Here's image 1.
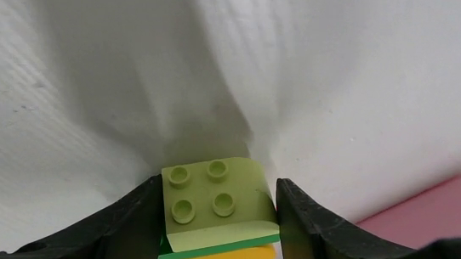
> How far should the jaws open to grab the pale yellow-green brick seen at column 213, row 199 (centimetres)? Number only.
4.4
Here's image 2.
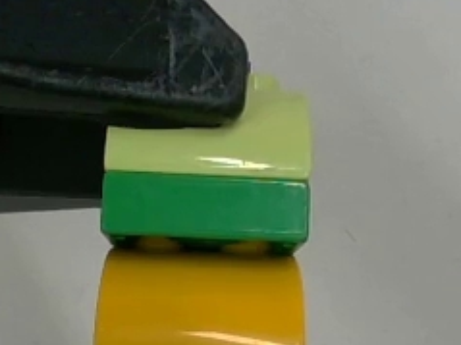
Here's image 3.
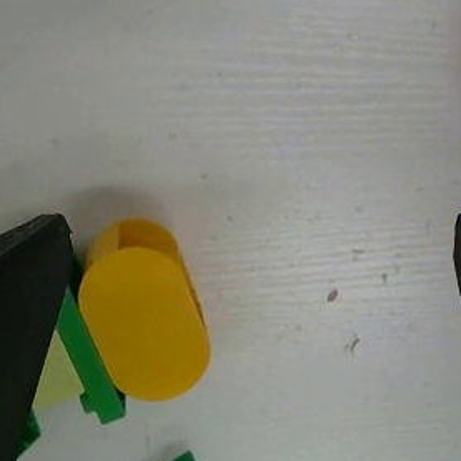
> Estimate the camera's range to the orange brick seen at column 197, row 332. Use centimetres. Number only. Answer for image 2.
11.8
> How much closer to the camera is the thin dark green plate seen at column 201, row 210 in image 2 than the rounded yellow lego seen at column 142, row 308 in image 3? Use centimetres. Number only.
11.5
